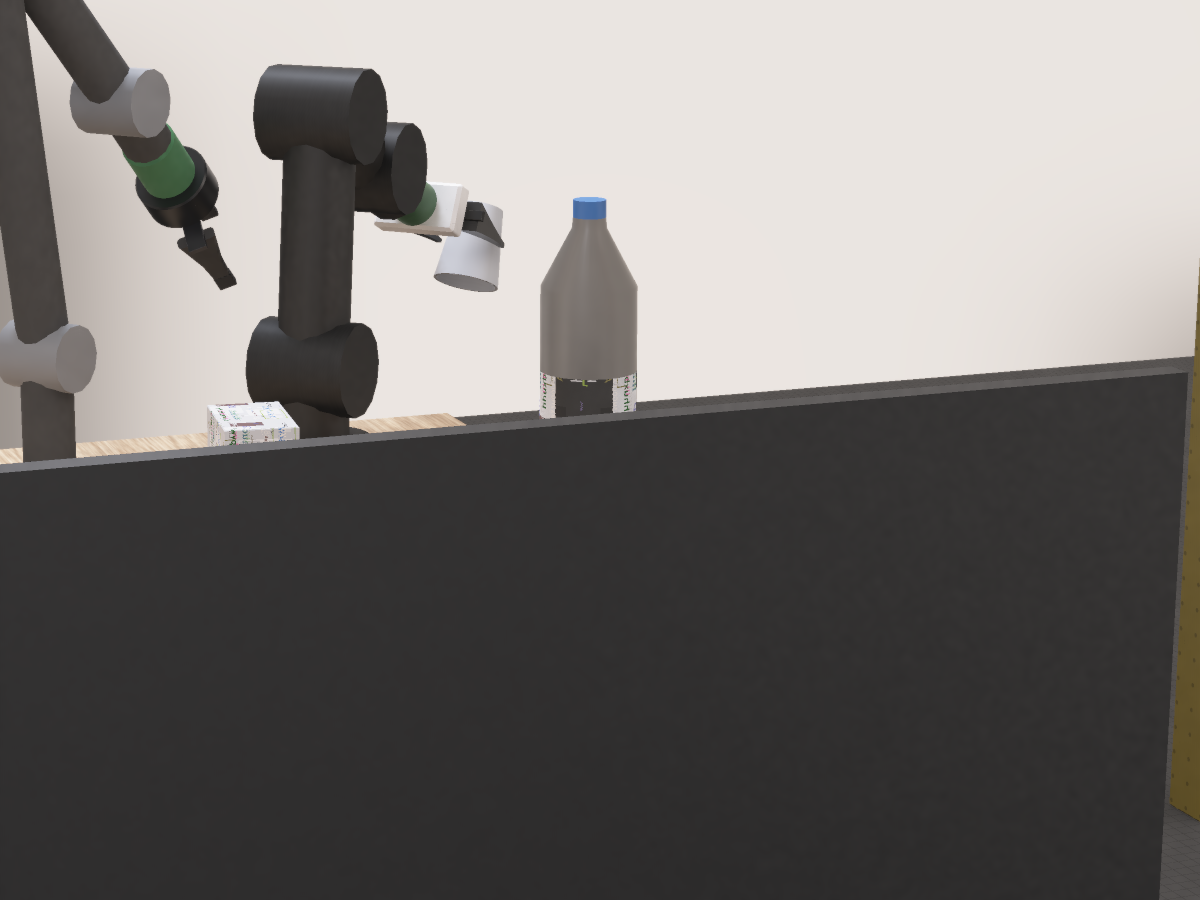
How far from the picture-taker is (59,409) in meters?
2.81

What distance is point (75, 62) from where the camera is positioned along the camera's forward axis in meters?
2.75

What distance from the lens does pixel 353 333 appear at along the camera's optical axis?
292.9 centimetres

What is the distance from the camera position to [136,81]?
277.5 cm

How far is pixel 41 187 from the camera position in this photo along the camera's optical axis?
8.983ft

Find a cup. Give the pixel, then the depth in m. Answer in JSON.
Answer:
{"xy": [471, 259], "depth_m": 3.298}

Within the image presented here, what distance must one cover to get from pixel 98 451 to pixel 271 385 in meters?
0.24

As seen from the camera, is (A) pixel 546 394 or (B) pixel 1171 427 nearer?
(B) pixel 1171 427

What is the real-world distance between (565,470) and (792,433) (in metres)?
0.15

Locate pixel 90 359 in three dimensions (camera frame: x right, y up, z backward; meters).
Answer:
(-0.477, 0.085, -2.818)

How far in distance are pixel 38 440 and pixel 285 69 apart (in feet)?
1.43

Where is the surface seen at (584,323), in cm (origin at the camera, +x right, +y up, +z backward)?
(-1.4, 11.3, -267.6)

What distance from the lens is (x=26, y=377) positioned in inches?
109.98

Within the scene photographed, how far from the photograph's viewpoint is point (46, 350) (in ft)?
9.10

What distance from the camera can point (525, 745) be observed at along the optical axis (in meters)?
1.81

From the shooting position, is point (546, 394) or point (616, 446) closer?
point (616, 446)

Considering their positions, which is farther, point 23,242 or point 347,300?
point 347,300

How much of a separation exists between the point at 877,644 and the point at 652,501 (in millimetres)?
189
